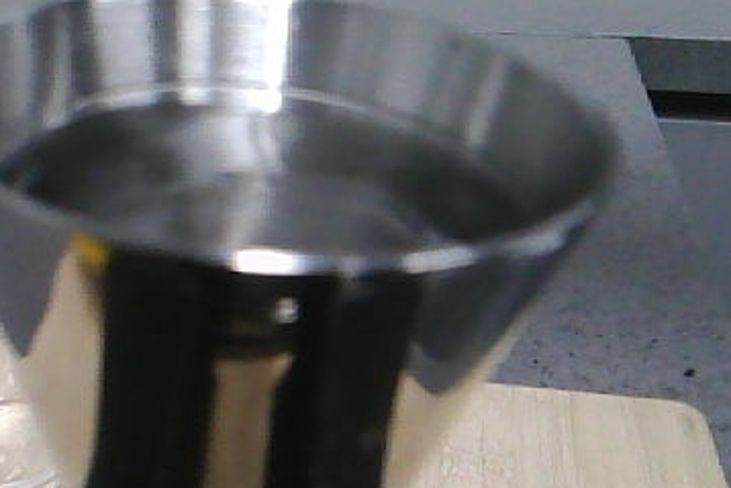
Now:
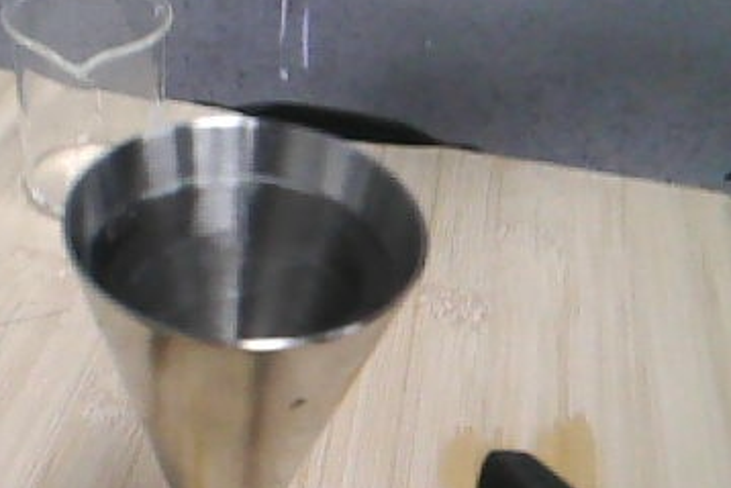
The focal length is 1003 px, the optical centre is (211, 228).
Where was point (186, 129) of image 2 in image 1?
moved
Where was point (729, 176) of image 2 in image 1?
[689, 373]
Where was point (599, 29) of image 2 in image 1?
hidden
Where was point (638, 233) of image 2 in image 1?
[591, 456]
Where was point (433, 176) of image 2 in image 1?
hidden
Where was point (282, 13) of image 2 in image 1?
hidden
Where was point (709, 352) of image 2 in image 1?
out of view
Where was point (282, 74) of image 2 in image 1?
hidden
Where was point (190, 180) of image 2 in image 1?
moved
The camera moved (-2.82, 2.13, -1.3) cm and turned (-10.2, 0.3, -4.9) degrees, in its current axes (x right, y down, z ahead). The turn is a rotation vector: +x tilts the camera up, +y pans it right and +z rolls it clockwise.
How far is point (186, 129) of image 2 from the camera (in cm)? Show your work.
Match in image 1: it moved, so can't triangulate
Depth by eye ≈ 14.8 cm
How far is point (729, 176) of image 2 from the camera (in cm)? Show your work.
Match in image 1: (689, 373)
Lens distortion: small
With the camera's turn undone = (689, 373) rotated by (10.2, -0.3, 4.9) degrees = (670, 233)
Parallax in x = 670 − 729 = -59 px
Pixels from centre = 670 − 211 = 459 px
Depth = (focal length × move right − pixels from centre × move ahead) ÷ parallax = (1003 × (-2.82) − 459 × (-1.3)) ÷ (-59) = (-2828.46 − (-596.7)) ÷ (-59) = -2231.76 ÷ (-59) = 37.8 cm
